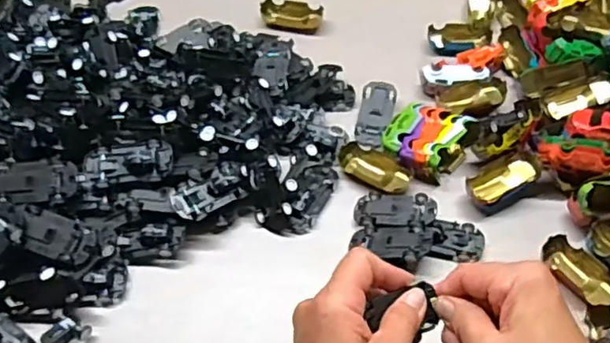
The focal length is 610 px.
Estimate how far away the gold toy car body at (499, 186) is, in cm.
50.9
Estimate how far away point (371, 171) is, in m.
0.513
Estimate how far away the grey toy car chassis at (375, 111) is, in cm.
55.3
